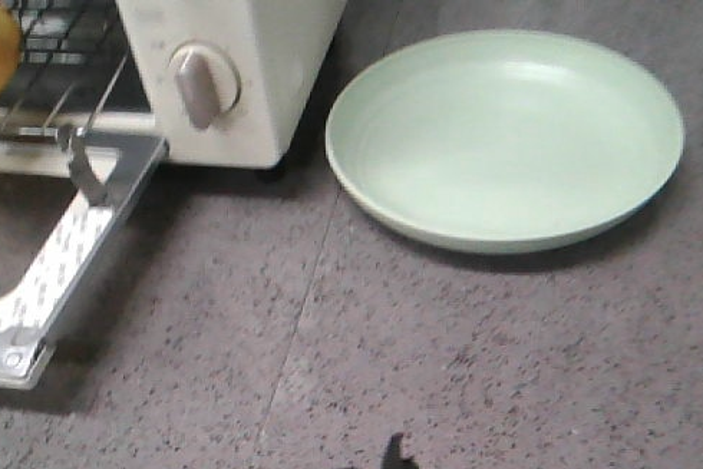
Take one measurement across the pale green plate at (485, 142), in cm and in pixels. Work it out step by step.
Physical size ≈ 19.4 cm
Edge pixels: (326, 142), (682, 142)
Size in the image = 682 - 326 = 356 px
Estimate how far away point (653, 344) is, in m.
0.328
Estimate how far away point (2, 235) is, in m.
0.412
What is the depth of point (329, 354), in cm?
33.8
